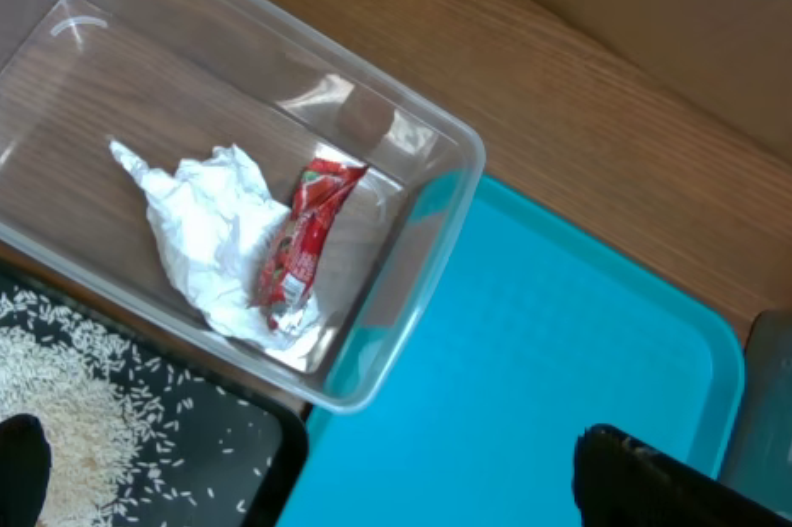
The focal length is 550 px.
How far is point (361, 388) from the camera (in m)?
0.297
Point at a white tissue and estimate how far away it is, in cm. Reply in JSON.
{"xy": [216, 216], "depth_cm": 34.6}
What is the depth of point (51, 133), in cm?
37.5
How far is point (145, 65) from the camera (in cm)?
39.4
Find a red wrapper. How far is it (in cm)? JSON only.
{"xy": [330, 179], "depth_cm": 39.1}
